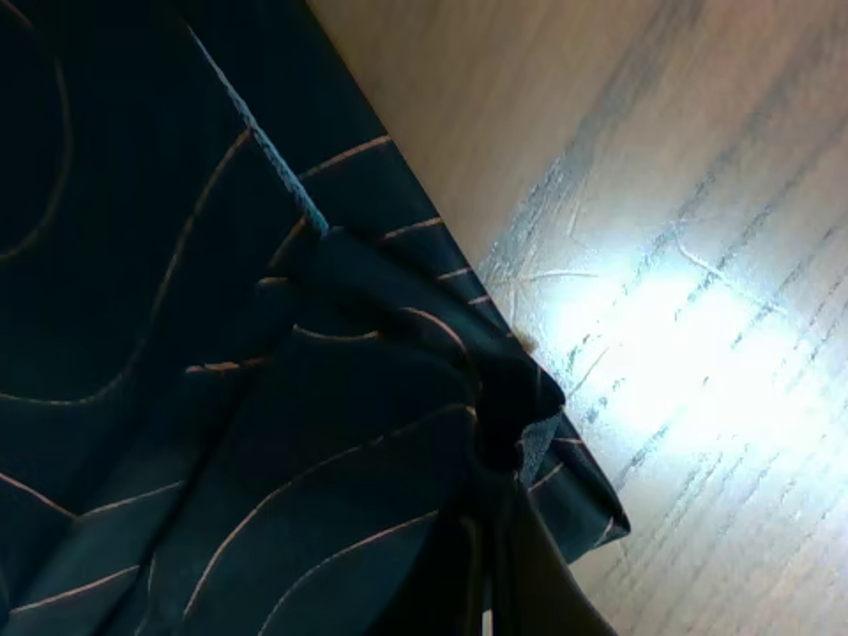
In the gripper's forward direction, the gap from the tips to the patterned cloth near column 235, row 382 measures 0.7 in.
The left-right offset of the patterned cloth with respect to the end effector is 1.8 in to the left.
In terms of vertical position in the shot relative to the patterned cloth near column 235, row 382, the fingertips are further down.
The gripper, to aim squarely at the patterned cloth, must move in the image up.
